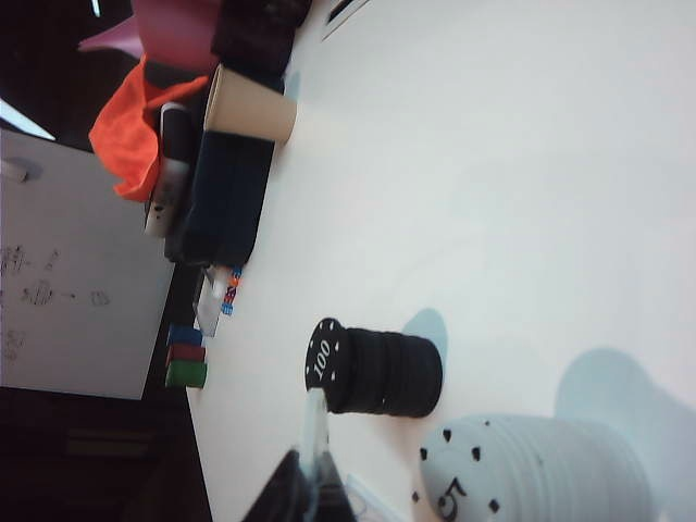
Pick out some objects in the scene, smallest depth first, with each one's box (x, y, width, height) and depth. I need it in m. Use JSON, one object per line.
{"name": "black poker chip stack", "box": [304, 318, 139, 100], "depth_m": 0.208}
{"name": "beige paper cup", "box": [203, 65, 94, 77], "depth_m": 0.538}
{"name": "orange cloth", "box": [89, 55, 119, 146], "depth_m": 0.638}
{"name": "green block", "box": [165, 360, 42, 28], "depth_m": 0.705}
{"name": "red block", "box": [166, 344, 40, 22], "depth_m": 0.739}
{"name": "blue block", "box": [167, 324, 36, 22], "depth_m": 0.781}
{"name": "whiteboard", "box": [0, 130, 173, 269], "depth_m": 1.874}

